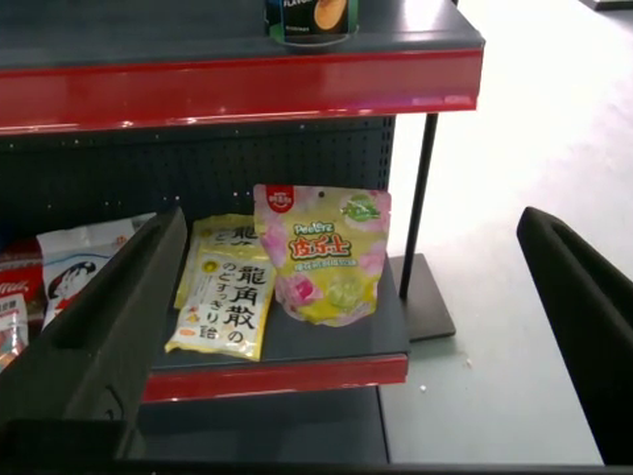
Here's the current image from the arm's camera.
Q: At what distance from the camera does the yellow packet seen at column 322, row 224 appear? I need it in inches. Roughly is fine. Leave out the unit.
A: 22
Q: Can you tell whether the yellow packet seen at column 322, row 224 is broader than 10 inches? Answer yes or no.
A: No.
